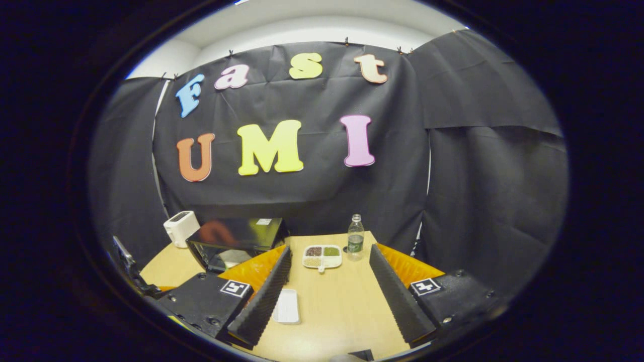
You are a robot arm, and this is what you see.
The compartment dish at pixel (322,256) vs the oven at pixel (234,241), which is nearer the lens?
A: the compartment dish
B: the oven
B

Looking at this photo, what's the depth of the point at (306,78)?
A: 27.5 inches
B: 46.2 inches
A

The point at (453,226) or the point at (234,209), which one's closer?
A: the point at (453,226)
B: the point at (234,209)
A

the depth at the point at (288,162)?
A: 44.9 inches
B: 31.5 inches
C: 15.6 inches
D: 22.2 inches
B

camera to the point at (256,81) distance pls
A: 26.9 inches
B: 58.2 inches
A

